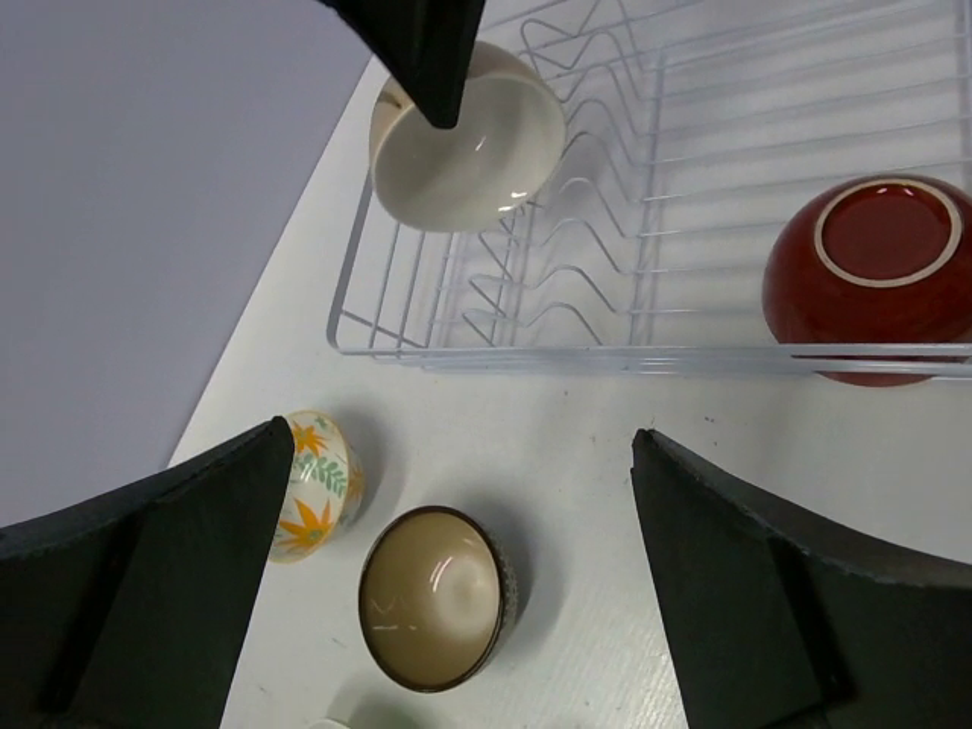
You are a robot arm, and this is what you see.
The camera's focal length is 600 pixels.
Suppose someone pokes the dish rack at <717, 113> so it slides left in the picture; does it go away from the centre or toward the centre of the frame?
Toward the centre.
If you cut the photo in half but wanted to keep the red bowl at <869, 266>, which half would you throw away, right or left?
Left.
